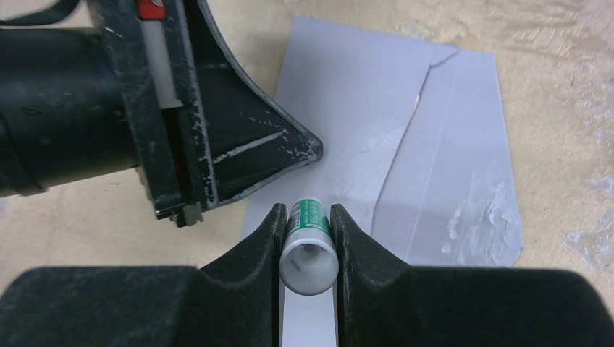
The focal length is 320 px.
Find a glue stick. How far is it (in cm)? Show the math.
Position in the image: (308, 260)
Endpoints: (284, 246), (334, 246)
Size in the image = 334 − 284 = 50 px
Actual size ≈ 1.7 cm
Depth = focal length × actual size / size in the image = 320 × 1.7 / 50 = 10.9 cm
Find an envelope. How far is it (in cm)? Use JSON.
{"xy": [357, 75], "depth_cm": 20.6}
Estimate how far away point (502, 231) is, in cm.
19.8
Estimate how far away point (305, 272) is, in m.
0.108
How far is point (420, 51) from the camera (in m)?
0.201
